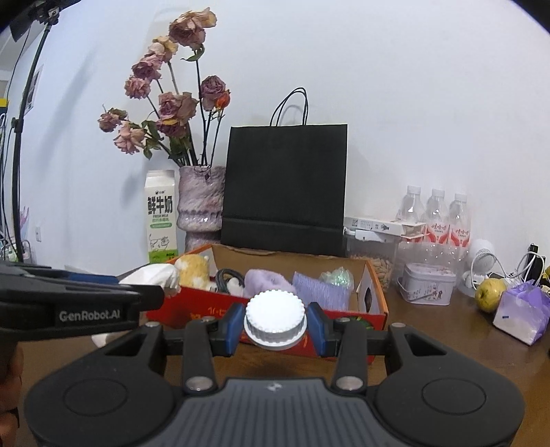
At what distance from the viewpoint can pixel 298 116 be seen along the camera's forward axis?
0.558 m

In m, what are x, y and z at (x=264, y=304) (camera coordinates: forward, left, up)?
(0.147, 0.007, -0.033)

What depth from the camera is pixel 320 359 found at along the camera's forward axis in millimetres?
282

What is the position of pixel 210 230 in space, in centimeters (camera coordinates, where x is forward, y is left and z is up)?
(55.2, 14.4, 3.8)

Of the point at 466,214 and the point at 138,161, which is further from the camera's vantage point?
the point at 138,161

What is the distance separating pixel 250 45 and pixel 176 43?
23.3cm

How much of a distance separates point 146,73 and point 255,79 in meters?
0.293

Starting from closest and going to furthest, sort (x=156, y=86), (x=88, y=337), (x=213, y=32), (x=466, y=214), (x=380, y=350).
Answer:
(x=380, y=350)
(x=88, y=337)
(x=466, y=214)
(x=213, y=32)
(x=156, y=86)

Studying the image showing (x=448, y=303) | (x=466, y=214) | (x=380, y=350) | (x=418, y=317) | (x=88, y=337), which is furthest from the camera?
(x=466, y=214)

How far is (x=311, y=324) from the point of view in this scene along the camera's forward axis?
0.122 meters

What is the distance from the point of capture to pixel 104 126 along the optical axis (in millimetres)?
492

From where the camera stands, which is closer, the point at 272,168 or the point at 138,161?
the point at 272,168

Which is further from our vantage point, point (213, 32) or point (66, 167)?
point (66, 167)

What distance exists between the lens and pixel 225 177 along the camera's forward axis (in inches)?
20.68

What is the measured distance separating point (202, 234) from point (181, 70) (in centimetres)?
53.2

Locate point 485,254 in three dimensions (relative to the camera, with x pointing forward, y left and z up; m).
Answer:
(0.428, -0.469, -0.015)

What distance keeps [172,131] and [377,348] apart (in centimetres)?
51.8

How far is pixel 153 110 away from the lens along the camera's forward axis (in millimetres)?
658

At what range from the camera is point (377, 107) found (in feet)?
1.644

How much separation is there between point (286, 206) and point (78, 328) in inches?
17.61

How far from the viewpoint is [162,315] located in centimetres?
33.0

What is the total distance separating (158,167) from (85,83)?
2.327 feet

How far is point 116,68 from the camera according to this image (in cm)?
66.5
